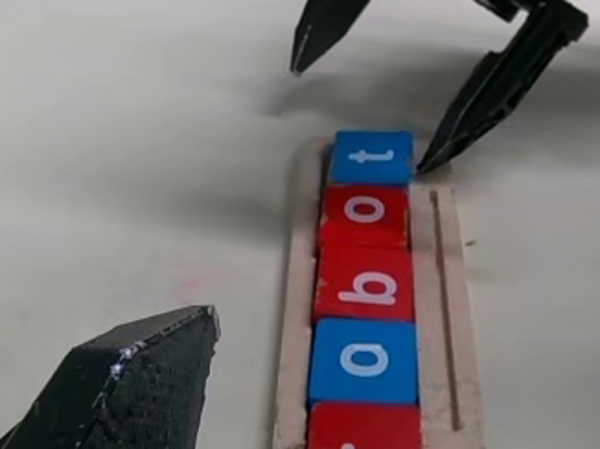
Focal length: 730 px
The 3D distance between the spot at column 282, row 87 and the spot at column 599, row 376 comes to 191 mm.
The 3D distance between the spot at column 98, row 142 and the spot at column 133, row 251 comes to 65 mm.
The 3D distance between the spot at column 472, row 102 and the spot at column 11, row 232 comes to 172 mm.
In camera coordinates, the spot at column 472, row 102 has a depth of 270 mm.
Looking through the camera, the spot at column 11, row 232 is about 274 mm away.
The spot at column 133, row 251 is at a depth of 266 mm.
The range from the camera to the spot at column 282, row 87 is 339 mm.
